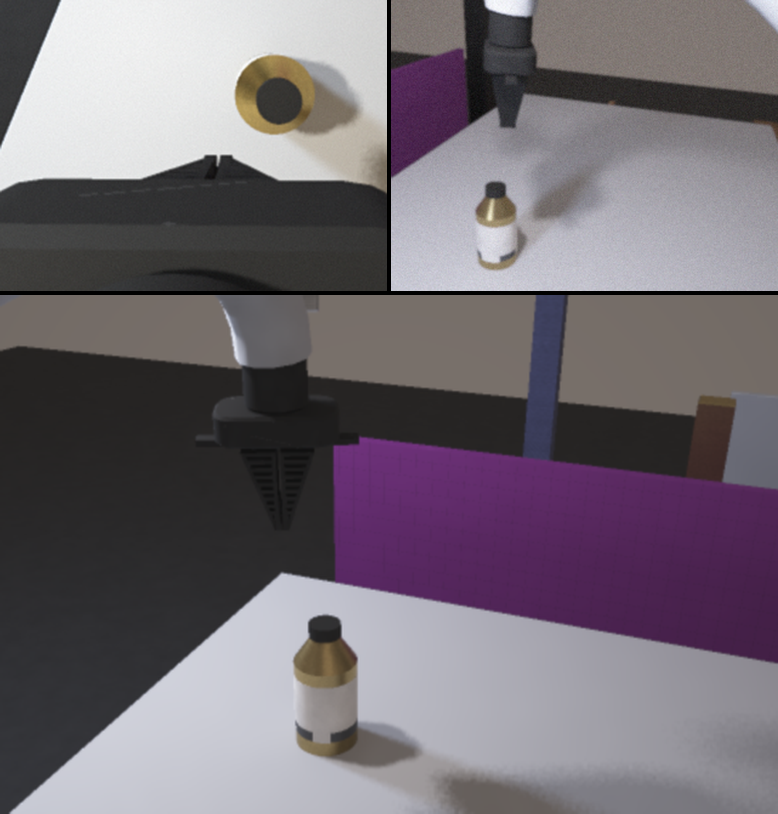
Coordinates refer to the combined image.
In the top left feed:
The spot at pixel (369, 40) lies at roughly 365 mm from the camera.
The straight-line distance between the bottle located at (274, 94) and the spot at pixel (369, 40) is 164 mm.
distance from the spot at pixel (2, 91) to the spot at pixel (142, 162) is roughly 1017 mm
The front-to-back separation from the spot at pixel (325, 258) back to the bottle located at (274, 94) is 200 mm.
